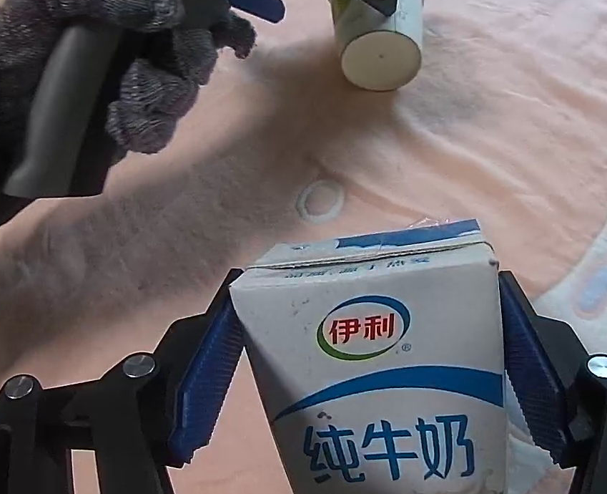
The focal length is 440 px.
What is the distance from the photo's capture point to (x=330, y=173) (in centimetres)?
24.4

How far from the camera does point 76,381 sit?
0.20 m

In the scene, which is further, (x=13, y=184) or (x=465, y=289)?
(x=13, y=184)

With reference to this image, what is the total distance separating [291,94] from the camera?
0.927ft

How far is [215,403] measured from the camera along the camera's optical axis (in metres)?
0.10

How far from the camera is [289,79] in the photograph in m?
0.29

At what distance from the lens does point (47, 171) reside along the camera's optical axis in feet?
0.45

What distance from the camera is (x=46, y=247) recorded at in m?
0.25

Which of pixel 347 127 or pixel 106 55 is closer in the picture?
pixel 106 55

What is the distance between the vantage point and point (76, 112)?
141 mm

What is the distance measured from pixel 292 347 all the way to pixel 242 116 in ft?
0.68

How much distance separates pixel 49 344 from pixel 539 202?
0.28 meters

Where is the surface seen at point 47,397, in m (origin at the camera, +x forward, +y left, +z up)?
(0.079, 0.055, -0.034)

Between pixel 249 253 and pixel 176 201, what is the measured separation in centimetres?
6.1

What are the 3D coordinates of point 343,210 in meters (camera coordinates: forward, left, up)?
(0.230, -0.021, 0.019)

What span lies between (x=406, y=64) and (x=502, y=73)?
2.95 inches

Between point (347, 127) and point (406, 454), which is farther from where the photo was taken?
point (347, 127)

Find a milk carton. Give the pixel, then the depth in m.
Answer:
[389,405], 0.102 m
